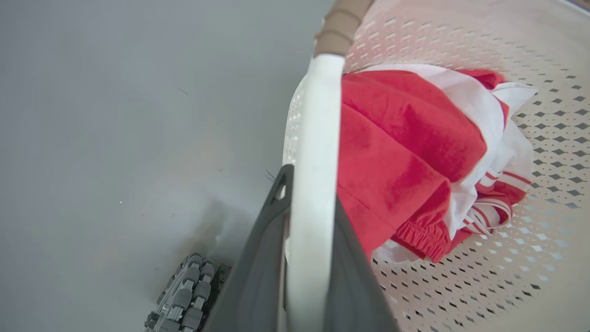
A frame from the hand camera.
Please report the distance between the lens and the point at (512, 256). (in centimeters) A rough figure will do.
21 centimeters
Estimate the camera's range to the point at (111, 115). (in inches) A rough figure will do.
10 inches
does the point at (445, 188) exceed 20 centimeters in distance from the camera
no
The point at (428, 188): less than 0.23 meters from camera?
yes
